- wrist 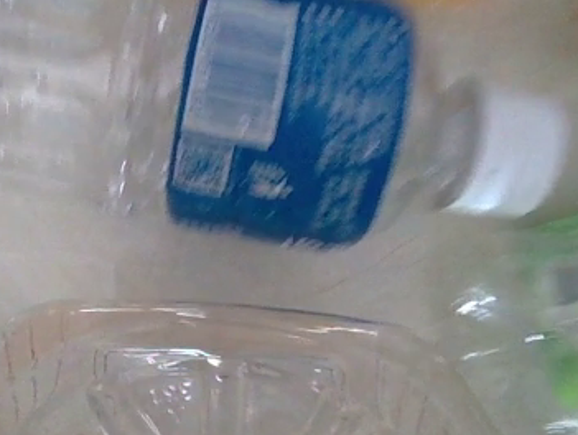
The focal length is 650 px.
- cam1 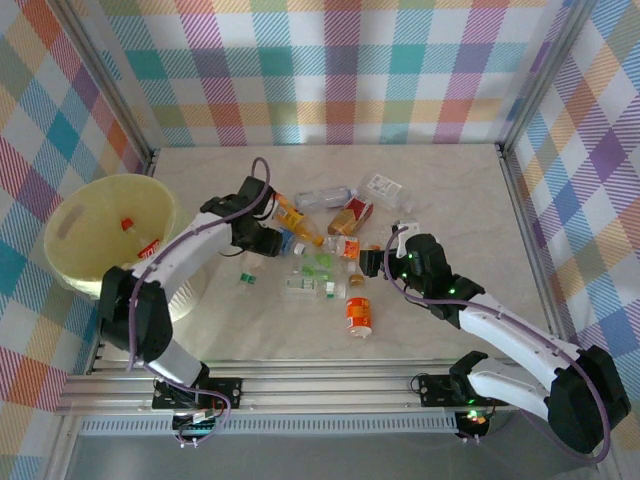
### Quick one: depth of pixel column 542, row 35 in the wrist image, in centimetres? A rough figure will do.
21 centimeters.

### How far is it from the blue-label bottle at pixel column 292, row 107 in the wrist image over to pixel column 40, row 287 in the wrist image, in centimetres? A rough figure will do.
11 centimeters.

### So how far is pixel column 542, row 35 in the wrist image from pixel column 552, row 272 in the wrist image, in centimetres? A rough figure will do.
8 centimeters.

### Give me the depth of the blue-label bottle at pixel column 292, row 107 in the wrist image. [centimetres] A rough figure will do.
13 centimeters.

